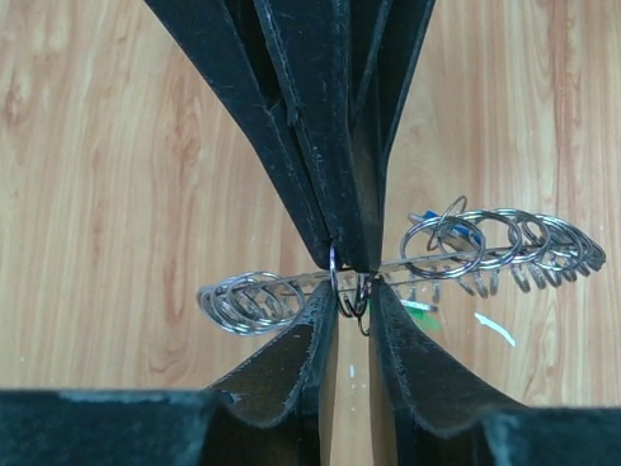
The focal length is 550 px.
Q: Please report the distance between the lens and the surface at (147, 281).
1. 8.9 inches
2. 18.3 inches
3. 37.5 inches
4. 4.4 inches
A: 2
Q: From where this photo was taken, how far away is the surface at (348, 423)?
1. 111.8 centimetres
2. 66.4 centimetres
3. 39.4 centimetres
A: 3
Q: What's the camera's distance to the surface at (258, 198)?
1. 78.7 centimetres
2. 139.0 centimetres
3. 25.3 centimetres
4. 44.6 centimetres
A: 4
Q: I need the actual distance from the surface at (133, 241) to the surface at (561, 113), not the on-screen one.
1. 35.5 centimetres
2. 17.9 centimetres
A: 1
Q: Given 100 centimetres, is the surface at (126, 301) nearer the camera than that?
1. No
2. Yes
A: 2
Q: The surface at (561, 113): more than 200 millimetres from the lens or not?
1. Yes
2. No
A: 1
